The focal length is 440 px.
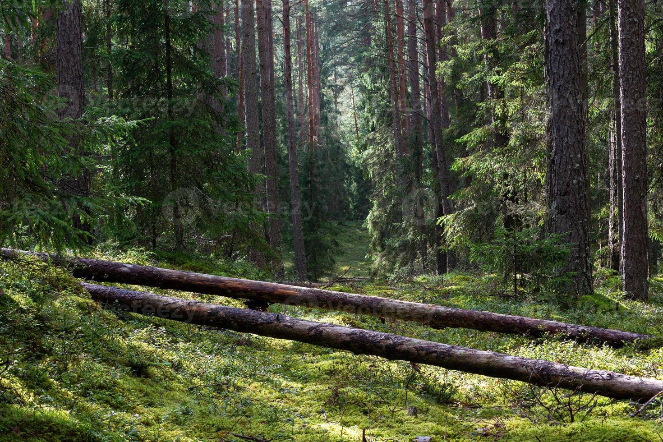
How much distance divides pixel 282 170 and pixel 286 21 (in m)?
16.8

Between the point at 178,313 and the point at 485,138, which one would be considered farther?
the point at 485,138

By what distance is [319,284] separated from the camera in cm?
1187

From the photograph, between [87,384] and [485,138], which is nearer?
[87,384]

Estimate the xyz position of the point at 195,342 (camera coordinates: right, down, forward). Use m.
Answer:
(-1.92, 1.71, 6.15)

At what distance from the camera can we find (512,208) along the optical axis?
12.0m

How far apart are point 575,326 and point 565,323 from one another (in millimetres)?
166

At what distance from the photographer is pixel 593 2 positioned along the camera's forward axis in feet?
60.3

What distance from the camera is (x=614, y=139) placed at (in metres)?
13.1

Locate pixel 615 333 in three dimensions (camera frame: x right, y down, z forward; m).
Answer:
(3.91, 1.56, 6.02)

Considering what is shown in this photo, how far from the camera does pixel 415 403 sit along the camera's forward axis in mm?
4574

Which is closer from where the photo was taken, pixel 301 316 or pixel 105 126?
pixel 105 126

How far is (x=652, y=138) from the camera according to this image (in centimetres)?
1241

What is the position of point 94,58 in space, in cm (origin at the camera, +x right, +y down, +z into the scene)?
(-786, -539, 1449)

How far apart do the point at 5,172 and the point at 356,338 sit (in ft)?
12.6

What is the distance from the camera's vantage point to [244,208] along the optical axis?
11.0 m

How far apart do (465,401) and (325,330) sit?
69.9 inches

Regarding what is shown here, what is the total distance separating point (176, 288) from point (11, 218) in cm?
387

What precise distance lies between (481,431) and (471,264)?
1508cm

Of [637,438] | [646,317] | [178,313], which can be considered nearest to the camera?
[637,438]

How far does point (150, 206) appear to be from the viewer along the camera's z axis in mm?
10125

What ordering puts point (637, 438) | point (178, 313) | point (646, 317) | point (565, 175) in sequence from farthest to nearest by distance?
point (565, 175) > point (646, 317) > point (178, 313) > point (637, 438)

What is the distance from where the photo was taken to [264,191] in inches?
714
